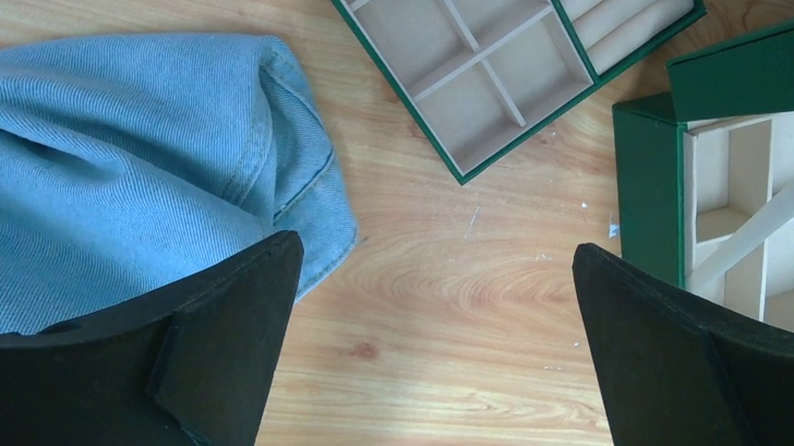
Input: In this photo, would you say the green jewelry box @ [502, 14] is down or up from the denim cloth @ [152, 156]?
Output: up
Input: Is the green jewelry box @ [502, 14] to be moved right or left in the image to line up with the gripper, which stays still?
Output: left
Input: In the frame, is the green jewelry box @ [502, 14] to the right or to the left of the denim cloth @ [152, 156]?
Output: right
